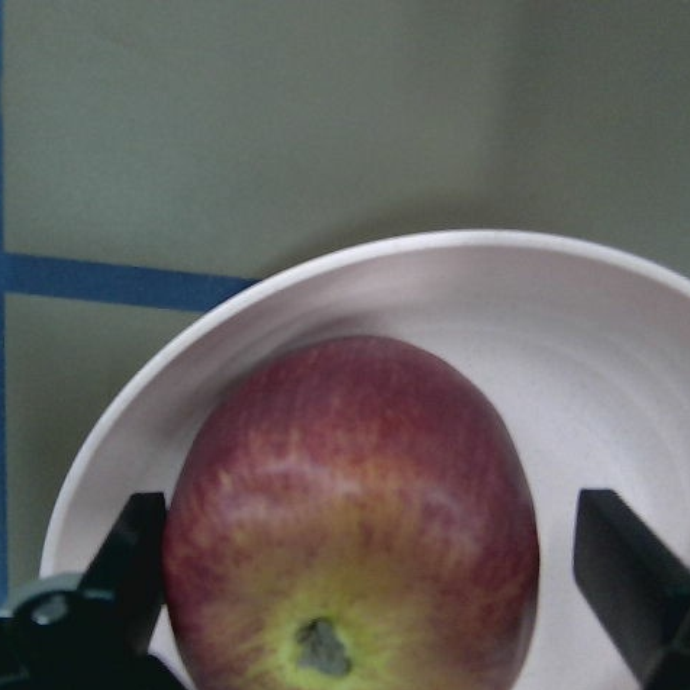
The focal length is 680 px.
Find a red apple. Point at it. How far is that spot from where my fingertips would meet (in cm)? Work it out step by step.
Where the fingertips would meet: pixel (369, 509), depth ≈ 15.9 cm
Red apple: pixel (352, 535), depth ≈ 10.7 cm
Ahead = object depth - fingertip depth = 10.7 - 15.9 = -5.2 cm
Right of the fingertips ≈ -0.6 cm
Down from the fingertips ≈ -0.9 cm
Total distance = √(ahead² + right² + down²) = √((-5.2)² + (-0.6)² + (-0.9)²) = 5.3 cm
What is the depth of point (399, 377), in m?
0.12
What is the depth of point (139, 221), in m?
0.16
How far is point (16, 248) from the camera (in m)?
0.16
